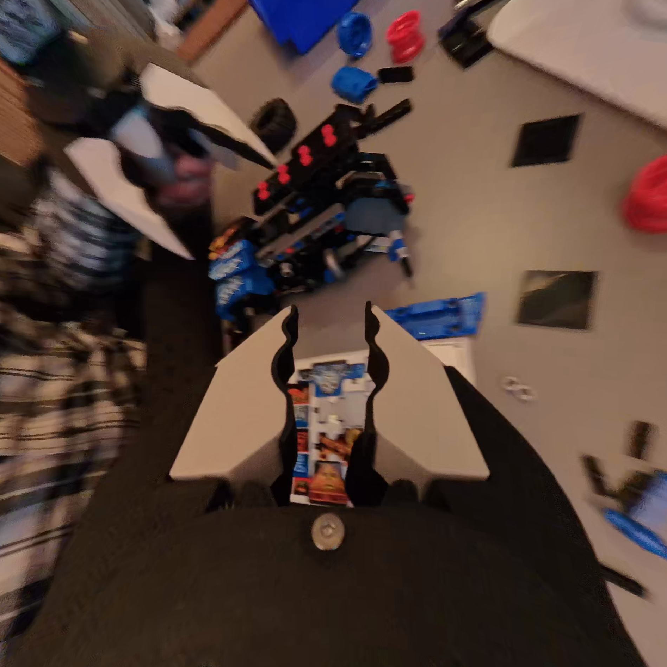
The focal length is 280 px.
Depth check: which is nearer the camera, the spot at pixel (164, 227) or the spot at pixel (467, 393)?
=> The spot at pixel (467, 393).
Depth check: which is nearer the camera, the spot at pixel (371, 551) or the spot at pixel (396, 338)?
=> The spot at pixel (371, 551).
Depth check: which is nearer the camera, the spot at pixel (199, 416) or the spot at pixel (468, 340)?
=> The spot at pixel (199, 416).
